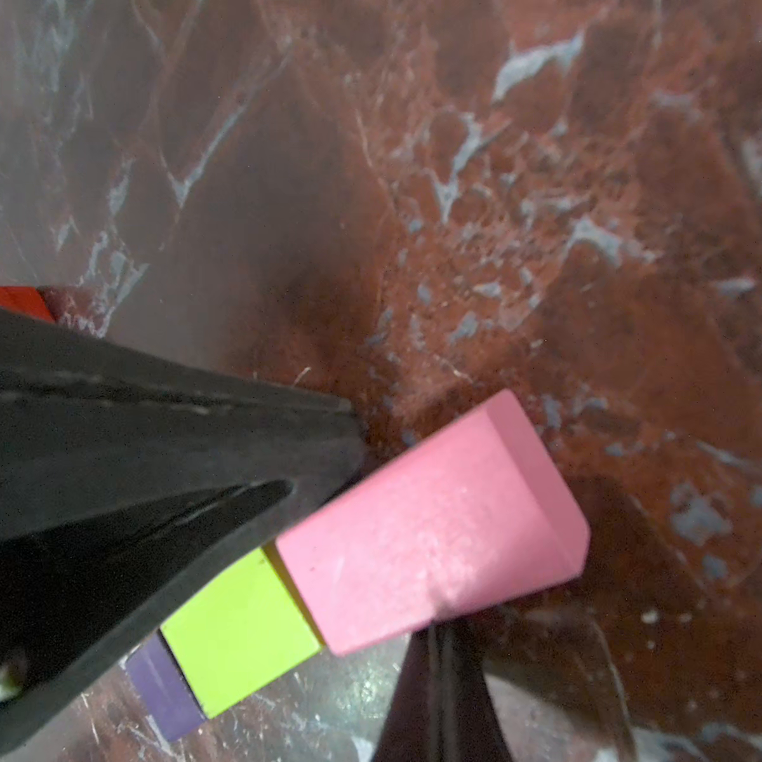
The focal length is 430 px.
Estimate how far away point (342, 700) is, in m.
0.120
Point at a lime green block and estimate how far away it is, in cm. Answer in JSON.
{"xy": [237, 636], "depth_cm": 11.0}
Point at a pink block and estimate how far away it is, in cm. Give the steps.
Pixel: (461, 530)
Edges: (388, 464), (473, 611)
Span in pixels = √((473 - 388)² + (611 - 464)²) = 170 px
True span ≈ 2.9 cm
Depth = focal length · true span / span in pixels = 430 · 2.9 / 170 = 7.3 cm
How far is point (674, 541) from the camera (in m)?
0.073
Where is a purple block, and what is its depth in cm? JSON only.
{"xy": [157, 678], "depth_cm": 13.4}
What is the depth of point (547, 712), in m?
0.090
